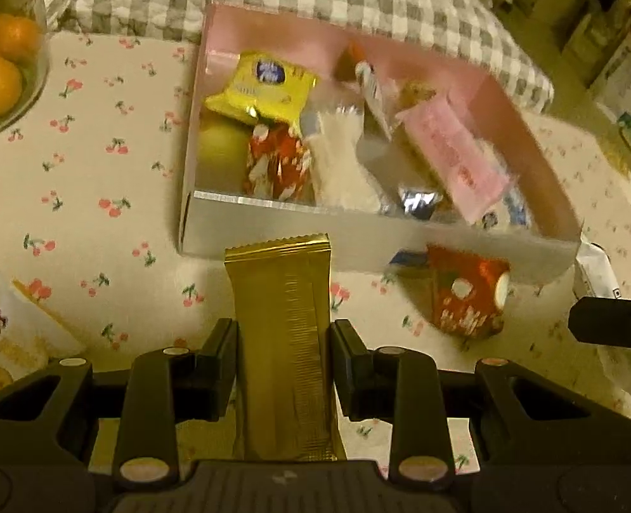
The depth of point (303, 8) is 355mm.
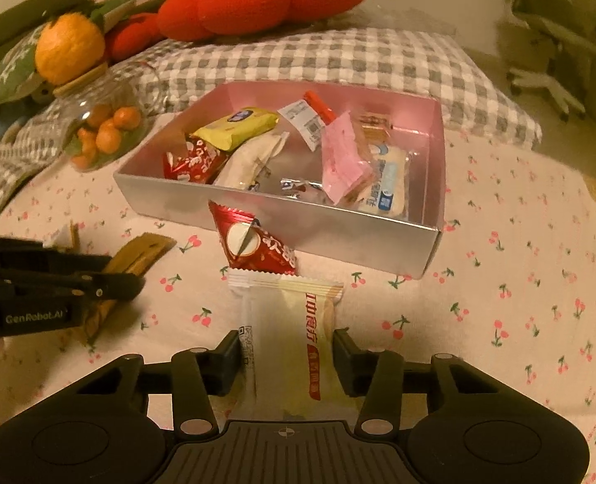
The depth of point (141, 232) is 245mm.
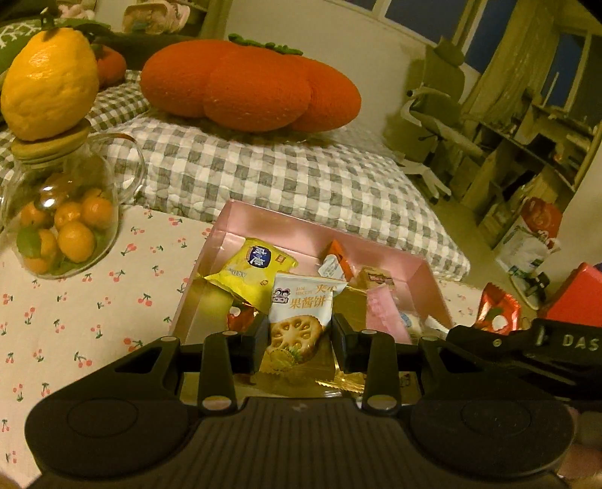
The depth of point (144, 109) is 467mm.
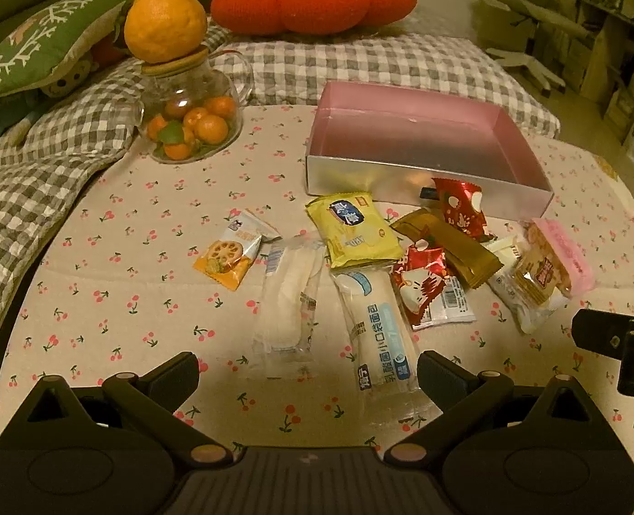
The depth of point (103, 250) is 298mm.
